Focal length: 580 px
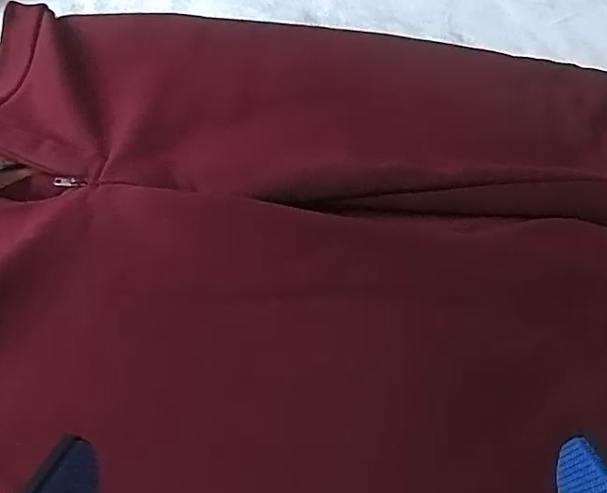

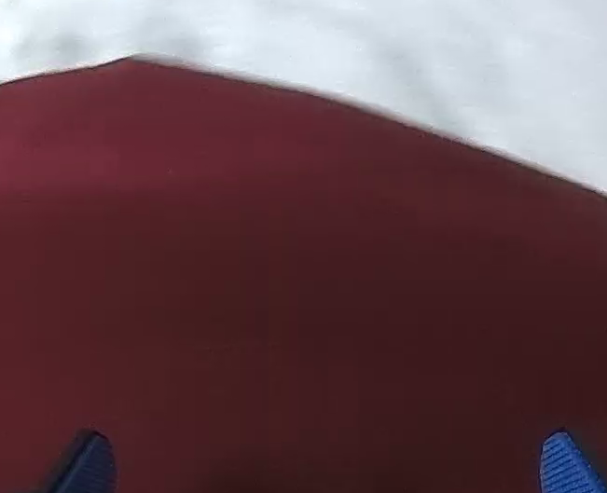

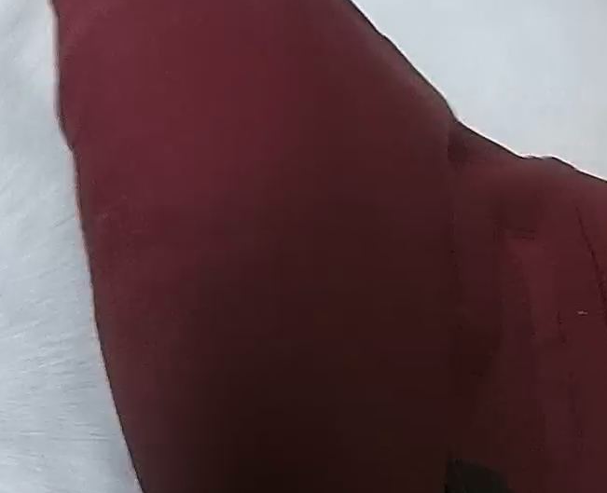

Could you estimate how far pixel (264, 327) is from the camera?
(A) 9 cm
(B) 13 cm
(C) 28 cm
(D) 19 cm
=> (A) 9 cm
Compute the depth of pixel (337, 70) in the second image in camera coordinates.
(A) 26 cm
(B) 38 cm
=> (A) 26 cm
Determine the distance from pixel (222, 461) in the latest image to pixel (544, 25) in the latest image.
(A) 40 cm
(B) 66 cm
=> (A) 40 cm
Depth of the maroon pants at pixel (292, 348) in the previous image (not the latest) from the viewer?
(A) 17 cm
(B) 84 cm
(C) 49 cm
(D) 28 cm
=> (A) 17 cm
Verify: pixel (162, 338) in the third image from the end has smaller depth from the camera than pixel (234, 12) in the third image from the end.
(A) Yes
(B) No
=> (A) Yes
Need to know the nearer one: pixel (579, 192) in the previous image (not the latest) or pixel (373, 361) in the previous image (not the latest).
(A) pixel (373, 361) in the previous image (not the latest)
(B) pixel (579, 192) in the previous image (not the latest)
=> (A) pixel (373, 361) in the previous image (not the latest)
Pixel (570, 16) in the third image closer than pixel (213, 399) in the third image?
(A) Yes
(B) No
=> (B) No
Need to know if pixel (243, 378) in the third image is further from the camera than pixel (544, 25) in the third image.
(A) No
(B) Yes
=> (A) No
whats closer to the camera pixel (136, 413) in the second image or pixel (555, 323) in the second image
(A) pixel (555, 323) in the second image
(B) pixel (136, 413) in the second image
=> (B) pixel (136, 413) in the second image
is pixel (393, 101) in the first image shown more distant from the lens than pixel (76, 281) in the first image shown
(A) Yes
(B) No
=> (A) Yes
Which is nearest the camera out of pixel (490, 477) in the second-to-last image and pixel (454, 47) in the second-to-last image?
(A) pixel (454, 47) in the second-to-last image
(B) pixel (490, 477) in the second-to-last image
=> (B) pixel (490, 477) in the second-to-last image
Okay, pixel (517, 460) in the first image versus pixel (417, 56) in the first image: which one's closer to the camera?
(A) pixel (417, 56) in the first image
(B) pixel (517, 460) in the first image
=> (B) pixel (517, 460) in the first image
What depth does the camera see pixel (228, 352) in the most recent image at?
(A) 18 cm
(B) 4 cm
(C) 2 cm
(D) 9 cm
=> (D) 9 cm
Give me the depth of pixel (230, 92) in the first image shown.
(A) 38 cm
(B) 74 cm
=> (A) 38 cm
